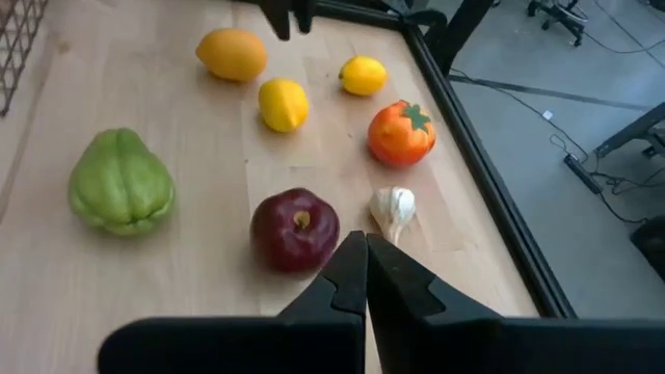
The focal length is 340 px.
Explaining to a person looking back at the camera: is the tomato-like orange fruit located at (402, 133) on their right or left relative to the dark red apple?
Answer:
left
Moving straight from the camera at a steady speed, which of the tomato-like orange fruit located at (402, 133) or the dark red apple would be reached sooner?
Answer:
the dark red apple
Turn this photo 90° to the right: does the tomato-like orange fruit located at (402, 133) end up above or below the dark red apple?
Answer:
below
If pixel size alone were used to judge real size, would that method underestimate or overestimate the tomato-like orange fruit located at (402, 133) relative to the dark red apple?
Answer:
underestimate
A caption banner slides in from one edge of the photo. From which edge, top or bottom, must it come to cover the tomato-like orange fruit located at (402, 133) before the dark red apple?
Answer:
top
